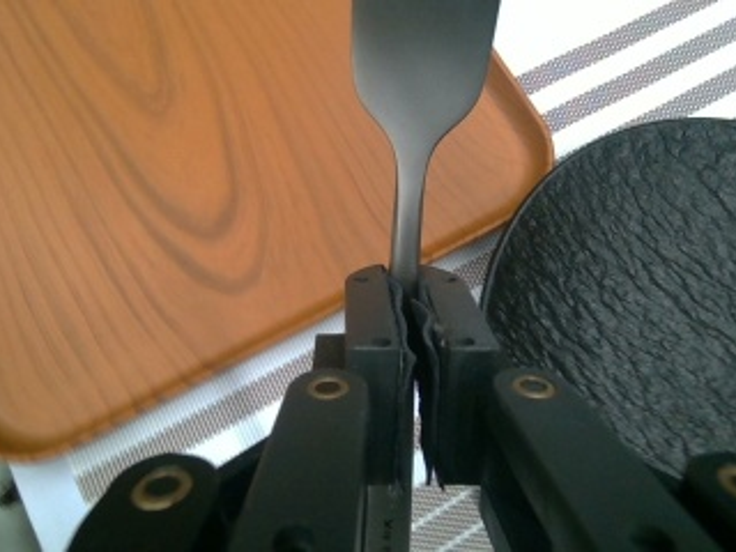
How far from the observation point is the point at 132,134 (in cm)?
22.5

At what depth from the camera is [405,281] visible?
99 mm

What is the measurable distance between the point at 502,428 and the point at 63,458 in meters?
0.193

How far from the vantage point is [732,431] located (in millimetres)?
202

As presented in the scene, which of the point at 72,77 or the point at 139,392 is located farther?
the point at 72,77

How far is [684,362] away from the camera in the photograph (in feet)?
0.682

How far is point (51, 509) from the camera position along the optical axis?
189mm

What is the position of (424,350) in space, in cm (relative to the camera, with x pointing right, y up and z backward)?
(1.0, -1.3, -8.7)

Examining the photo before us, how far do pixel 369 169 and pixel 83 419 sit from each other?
158 mm

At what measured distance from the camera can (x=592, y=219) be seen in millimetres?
211

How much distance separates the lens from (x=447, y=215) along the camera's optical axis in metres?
0.224

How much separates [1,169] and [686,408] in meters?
0.309

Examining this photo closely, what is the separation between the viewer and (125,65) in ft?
0.762

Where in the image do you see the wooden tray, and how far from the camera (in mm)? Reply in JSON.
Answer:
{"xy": [104, 173], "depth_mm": 219}

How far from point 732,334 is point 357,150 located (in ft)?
0.586

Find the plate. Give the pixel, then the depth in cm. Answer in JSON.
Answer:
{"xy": [702, 302], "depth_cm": 21.3}

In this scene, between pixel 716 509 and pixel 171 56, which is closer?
pixel 716 509

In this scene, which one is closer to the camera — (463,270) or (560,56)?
(463,270)

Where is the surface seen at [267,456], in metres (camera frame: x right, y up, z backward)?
(-0.012, -0.021, -0.057)

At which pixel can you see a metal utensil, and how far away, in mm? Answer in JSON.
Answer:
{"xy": [424, 70], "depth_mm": 90}
